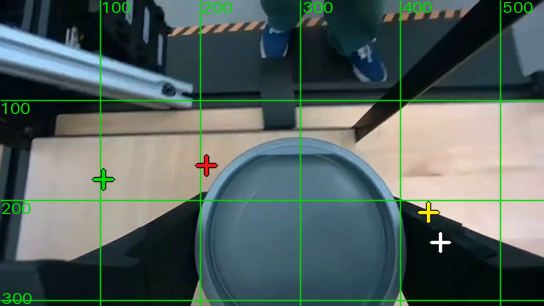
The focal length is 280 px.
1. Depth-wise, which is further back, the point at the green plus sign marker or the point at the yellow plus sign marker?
The point at the green plus sign marker
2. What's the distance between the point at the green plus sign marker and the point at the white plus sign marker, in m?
0.170 m
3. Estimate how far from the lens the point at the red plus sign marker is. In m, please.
0.163 m
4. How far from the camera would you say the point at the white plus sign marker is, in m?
0.071 m
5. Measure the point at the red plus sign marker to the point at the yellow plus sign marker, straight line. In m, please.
0.116 m
